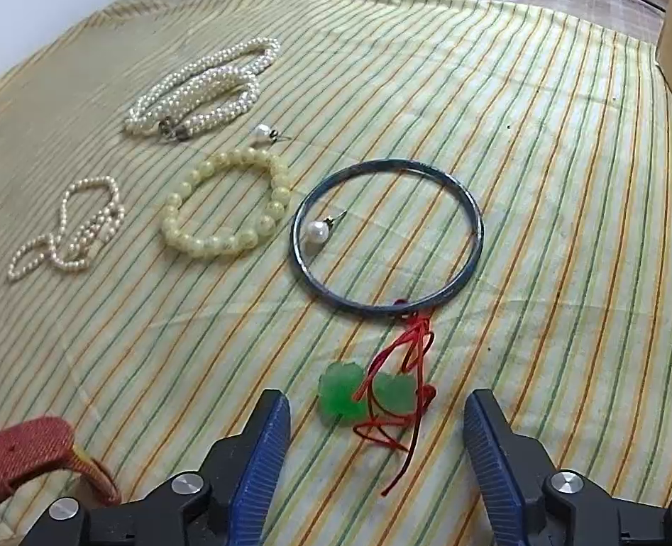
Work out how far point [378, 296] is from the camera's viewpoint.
Roughly 14.3 cm from the viewpoint.

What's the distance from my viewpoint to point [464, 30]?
Estimated at 24.0 cm.

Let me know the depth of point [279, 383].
About 13.2 cm from the camera.

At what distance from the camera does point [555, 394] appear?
Maybe 11.3 cm.

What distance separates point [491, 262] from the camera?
It's 14.2 cm away.

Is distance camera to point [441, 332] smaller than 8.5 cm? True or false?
False

